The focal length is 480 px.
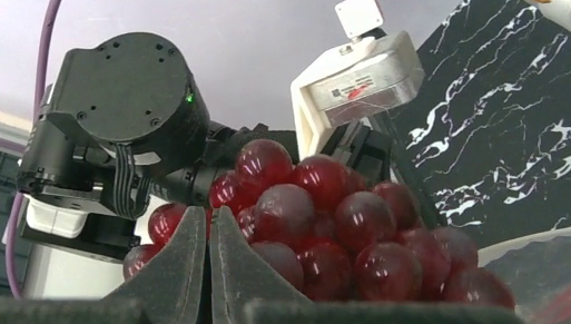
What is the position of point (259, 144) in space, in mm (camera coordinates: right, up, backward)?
(-10, 6, -176)

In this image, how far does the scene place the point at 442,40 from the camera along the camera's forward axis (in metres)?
0.684

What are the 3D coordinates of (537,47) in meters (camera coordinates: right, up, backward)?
(0.267, 0.124, -0.557)

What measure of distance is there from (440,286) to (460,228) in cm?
42.8

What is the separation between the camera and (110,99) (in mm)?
206

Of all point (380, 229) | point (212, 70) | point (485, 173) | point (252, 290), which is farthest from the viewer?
point (212, 70)

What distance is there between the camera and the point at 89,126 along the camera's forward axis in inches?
7.95

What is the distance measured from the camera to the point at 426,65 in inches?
27.01

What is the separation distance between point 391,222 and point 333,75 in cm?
7.4

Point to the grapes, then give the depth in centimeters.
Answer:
(345,224), 16.3 centimeters

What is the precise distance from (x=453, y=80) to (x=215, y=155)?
461 mm

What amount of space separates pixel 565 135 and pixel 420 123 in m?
0.187

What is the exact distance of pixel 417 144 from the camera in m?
0.658

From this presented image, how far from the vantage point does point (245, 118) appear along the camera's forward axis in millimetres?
797

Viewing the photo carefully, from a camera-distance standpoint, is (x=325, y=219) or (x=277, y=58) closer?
(x=325, y=219)

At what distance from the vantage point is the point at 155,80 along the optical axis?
0.684 ft

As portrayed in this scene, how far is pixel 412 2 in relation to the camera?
697 mm

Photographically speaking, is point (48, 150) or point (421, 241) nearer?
point (421, 241)
